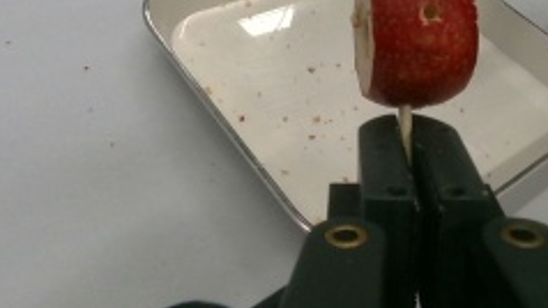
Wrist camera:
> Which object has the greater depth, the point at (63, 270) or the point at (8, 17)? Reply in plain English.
Farther: the point at (8, 17)
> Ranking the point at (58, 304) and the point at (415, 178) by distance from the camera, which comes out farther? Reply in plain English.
I'd go with the point at (58, 304).
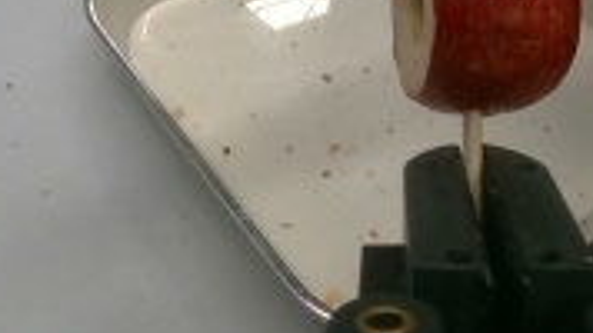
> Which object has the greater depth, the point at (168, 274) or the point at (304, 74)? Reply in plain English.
Farther: the point at (304, 74)
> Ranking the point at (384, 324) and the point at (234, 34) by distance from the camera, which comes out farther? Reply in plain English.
I'd go with the point at (234, 34).
